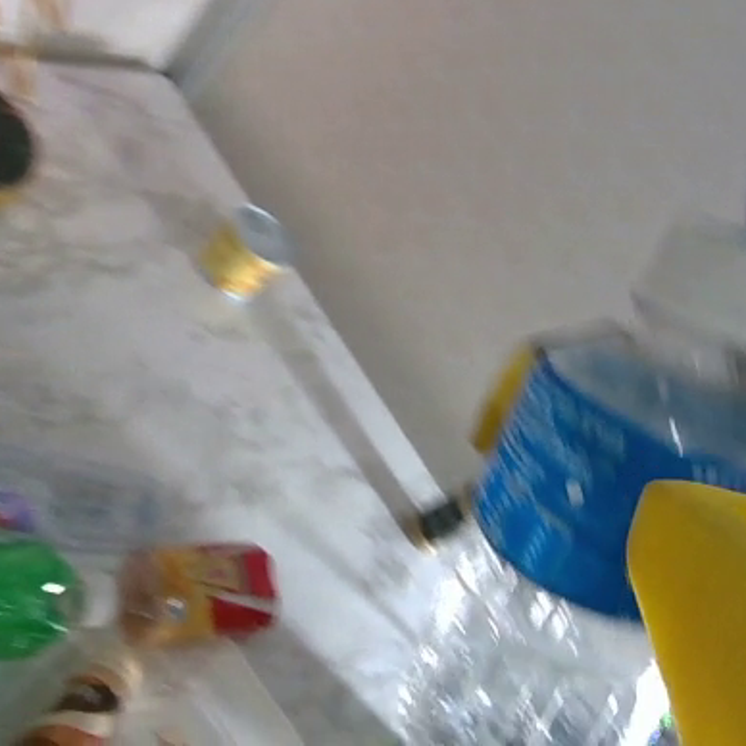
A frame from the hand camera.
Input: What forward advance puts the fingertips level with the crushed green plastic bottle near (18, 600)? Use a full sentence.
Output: The fingertips would draw even with the crushed green plastic bottle near (18, 600) after a forward move of 18.8 cm.
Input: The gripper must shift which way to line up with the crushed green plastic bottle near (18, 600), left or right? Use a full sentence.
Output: To grasp the crushed green plastic bottle near (18, 600), the jaws have to slide left.
